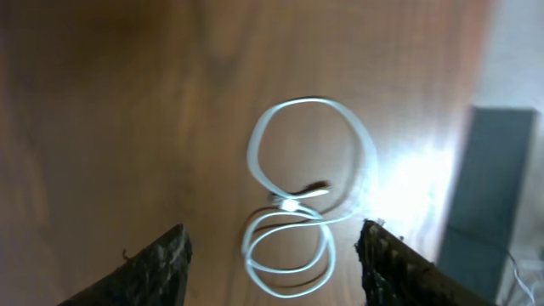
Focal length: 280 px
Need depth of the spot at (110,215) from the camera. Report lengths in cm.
31.9 centimetres.
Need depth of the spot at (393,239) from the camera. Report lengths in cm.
7.9 centimetres.
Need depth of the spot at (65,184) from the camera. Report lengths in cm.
31.3 centimetres.
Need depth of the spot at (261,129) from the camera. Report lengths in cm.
28.0 centimetres.
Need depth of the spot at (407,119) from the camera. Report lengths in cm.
26.7 centimetres.
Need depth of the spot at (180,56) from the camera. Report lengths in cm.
26.7 centimetres.
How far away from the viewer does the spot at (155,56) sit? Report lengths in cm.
26.9 centimetres.
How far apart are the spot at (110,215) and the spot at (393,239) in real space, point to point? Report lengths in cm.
32.9 centimetres.
